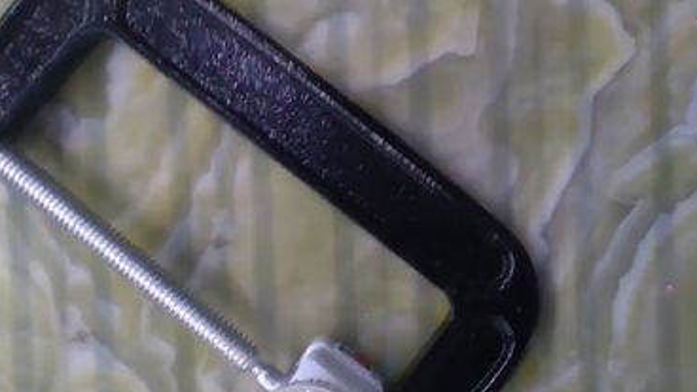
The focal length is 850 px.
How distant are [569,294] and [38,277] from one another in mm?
256

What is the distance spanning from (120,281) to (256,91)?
4.48 inches

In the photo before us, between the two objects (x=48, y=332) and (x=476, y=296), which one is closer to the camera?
(x=476, y=296)

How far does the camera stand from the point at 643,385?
408 mm

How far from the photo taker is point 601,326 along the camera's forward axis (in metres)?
0.408

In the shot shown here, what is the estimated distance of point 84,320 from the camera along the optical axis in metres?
0.428

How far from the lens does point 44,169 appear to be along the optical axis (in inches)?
16.84

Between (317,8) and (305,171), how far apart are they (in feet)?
0.263

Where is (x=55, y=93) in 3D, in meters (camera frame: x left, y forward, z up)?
(0.139, 0.425, 0.049)

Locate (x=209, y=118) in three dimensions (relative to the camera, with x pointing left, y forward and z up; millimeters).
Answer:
(67, 422, 38)

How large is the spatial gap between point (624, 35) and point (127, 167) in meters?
0.249

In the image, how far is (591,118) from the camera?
406 mm

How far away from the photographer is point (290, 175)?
419mm

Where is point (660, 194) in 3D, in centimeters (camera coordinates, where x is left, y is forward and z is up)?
(-15.1, 40.5, 0.1)

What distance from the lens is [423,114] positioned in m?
0.412

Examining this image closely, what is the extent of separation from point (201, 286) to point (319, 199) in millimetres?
71

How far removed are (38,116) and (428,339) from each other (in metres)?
0.216

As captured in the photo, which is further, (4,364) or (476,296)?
(4,364)

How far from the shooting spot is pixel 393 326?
41.7 cm

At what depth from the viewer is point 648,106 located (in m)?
0.404
